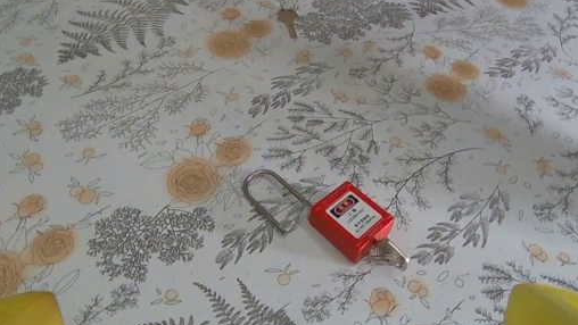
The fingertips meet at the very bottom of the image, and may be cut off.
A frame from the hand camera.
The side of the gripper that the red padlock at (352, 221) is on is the right.
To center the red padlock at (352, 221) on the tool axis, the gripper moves 50 millimetres to the right and 104 millimetres down.
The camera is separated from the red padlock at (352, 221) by 302 millimetres.
